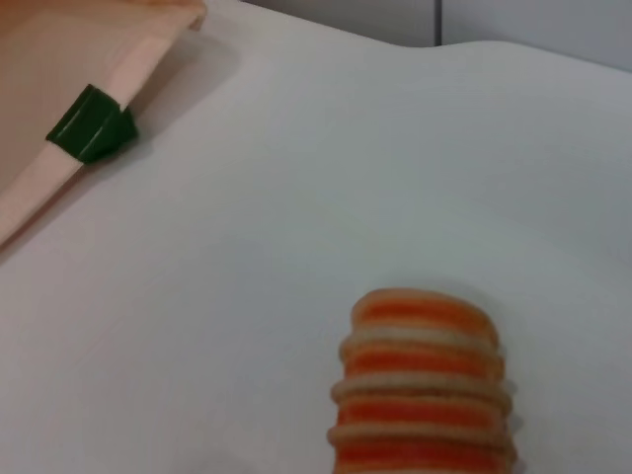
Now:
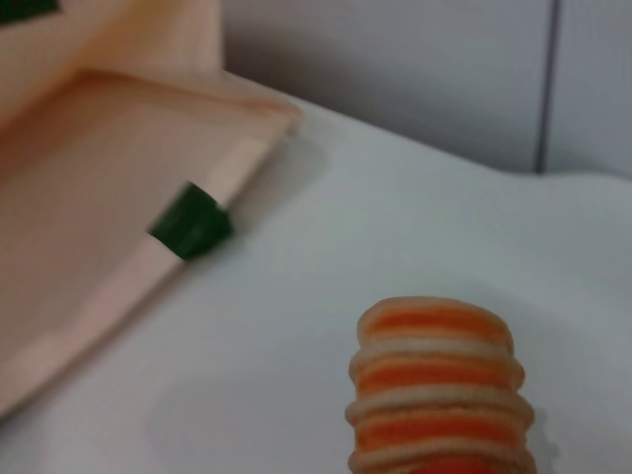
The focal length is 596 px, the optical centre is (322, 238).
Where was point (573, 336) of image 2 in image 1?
[456, 193]
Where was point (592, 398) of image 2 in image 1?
[471, 245]
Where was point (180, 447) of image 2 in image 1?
[76, 326]
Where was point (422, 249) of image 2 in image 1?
[318, 127]
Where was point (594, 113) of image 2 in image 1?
out of view
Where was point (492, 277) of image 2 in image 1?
[384, 148]
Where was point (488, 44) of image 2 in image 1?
out of view
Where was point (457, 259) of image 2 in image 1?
[352, 133]
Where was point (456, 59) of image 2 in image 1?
out of view
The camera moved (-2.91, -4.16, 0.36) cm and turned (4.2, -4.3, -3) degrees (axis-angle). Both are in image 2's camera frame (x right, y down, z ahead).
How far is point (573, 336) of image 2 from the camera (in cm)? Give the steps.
In image 1: (456, 193)
Lens distortion: small
With the camera's turn undone = (456, 193) rotated by (-4.2, 4.3, 3) degrees = (505, 245)
Shift in y = 245 − 336 = -91 px
Pixels from centre = 245 − 238 = 7 px
Depth = (focal length × move down − pixels from centre × move ahead) ÷ shift = (596 × (-4.16) − 7 × 0.36) ÷ (-91) = (-2479.36 − 2.52) ÷ (-91) = -2481.88 ÷ (-91) = 27.3 cm
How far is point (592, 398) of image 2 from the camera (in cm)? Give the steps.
In image 1: (471, 245)
Lens distortion: small
With the camera's turn undone = (471, 245) rotated by (-4.2, 4.3, 3) degrees = (518, 299)
Shift in y = 299 − 398 = -99 px
Pixels from centre = 299 − 238 = 61 px
Depth = (focal length × move down − pixels from centre × move ahead) ÷ shift = (596 × (-4.16) − 61 × 0.36) ÷ (-99) = (-2479.36 − 21.96) ÷ (-99) = -2501.32 ÷ (-99) = 25.3 cm
